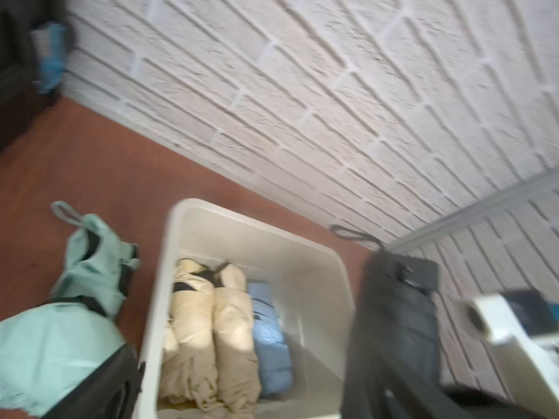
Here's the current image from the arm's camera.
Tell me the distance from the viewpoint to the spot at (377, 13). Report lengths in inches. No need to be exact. 15 in
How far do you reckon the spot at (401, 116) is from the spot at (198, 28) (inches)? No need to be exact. 16 in
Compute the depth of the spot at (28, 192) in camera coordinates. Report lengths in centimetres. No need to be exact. 28 cm
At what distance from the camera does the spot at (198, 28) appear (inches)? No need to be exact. 14 in
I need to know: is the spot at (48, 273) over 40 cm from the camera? no
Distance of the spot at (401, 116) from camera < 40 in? yes
